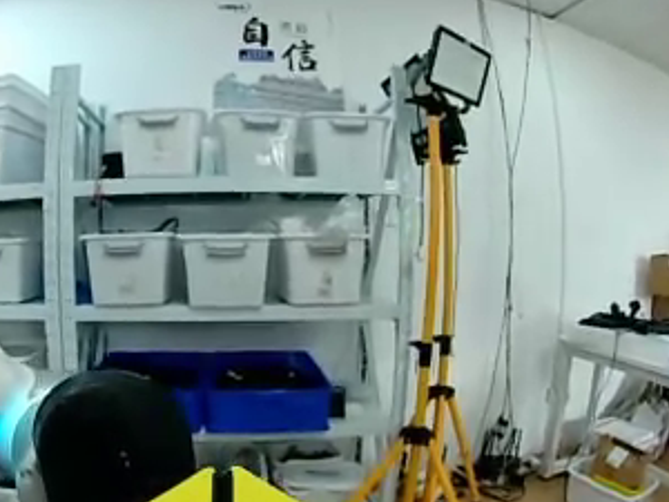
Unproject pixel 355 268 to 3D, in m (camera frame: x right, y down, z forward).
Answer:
(0.070, 0.056, 1.540)

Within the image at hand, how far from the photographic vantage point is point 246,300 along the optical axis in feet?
4.74

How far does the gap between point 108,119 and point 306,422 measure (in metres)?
1.53

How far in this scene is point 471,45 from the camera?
1.40 meters

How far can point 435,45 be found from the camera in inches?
52.49

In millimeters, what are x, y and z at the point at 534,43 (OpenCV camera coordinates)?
(1268, -1255, 2490)

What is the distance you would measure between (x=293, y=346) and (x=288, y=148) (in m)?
0.92

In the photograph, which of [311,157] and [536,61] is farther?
[536,61]

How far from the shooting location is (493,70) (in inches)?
93.97

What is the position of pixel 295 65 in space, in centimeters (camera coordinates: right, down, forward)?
(-14.9, -87.3, 210.3)

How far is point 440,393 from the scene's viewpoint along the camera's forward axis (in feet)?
5.78

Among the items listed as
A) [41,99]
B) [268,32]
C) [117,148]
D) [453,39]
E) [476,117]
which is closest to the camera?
[453,39]

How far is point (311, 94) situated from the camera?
209.7 cm

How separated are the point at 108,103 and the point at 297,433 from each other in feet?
5.31

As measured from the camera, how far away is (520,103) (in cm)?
242.2

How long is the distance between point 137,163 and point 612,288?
2751 mm

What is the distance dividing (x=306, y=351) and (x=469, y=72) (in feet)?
4.43

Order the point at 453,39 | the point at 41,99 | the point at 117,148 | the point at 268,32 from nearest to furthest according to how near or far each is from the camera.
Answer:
the point at 453,39
the point at 41,99
the point at 117,148
the point at 268,32

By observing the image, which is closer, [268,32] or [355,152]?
[355,152]

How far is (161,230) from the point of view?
5.083ft

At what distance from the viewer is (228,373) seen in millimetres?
1744

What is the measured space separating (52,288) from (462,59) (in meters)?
1.54

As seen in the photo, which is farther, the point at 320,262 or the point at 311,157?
the point at 311,157
